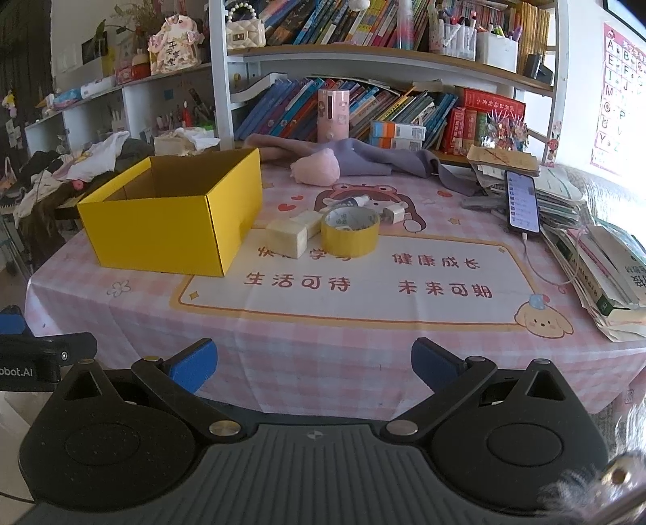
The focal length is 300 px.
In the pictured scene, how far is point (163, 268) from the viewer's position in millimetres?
395

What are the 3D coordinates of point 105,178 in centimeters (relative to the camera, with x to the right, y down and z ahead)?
(-60.1, -26.5, 69.9)

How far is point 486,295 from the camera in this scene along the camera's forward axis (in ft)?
1.166

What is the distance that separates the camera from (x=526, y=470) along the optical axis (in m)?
0.036

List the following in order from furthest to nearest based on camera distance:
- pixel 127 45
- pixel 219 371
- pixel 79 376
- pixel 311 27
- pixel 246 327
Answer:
pixel 127 45, pixel 311 27, pixel 219 371, pixel 246 327, pixel 79 376

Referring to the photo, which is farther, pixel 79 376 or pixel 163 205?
pixel 163 205

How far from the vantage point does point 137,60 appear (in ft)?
2.245

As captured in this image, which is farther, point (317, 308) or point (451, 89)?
point (451, 89)

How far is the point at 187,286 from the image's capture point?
0.376 meters

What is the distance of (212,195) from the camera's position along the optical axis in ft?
1.104

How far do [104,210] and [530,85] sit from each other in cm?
101.3

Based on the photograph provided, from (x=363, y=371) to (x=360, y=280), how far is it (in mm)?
122

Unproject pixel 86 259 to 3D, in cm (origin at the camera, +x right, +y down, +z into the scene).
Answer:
(-40.7, -1.8, 43.2)

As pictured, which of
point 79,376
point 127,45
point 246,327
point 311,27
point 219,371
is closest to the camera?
point 79,376

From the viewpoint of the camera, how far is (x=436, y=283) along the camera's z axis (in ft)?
1.236

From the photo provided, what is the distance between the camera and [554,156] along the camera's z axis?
611 mm

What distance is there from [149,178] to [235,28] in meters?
0.478

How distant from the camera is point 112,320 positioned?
35.7cm

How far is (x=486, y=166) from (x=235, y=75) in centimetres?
77.3

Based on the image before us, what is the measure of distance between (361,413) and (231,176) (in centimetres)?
36.1

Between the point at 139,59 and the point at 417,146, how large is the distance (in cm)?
92.1

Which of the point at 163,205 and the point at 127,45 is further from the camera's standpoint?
the point at 127,45

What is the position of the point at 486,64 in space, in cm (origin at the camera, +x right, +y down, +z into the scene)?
(44.0, -51.6, 53.0)
